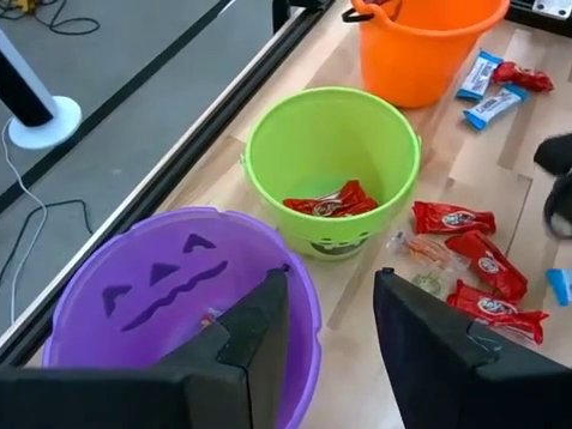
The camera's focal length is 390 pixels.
If the robot turned its wrist camera as little as possible so that the red wrapper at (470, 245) ended up dead centre, would it turn left or right? -> Right
To push the red wrapper off the nearer of the photo's left and right edges, which side of it do I poke, left or right? -> Left
To separate the red-wrapped candy at (489, 309) from the gripper, is it good advice to move the red-wrapped candy at (489, 309) toward the camera image's right? -> Yes
